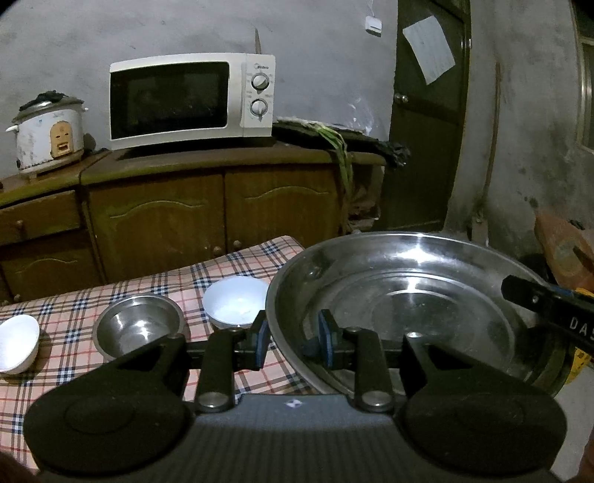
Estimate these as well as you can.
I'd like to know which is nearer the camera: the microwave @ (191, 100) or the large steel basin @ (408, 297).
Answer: The nearer to the camera, of the microwave @ (191, 100) and the large steel basin @ (408, 297), is the large steel basin.
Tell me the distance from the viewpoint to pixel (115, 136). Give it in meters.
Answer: The distance between the lens and pixel (115, 136) is 0.574 meters.
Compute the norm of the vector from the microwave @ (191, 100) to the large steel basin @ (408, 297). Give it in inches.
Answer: The straight-line distance between the microwave @ (191, 100) and the large steel basin @ (408, 297) is 27.7 inches.
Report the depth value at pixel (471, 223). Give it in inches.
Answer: Relative to the camera, pixel (471, 223) sits at a depth of 79.2 inches.
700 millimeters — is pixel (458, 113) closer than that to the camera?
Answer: no
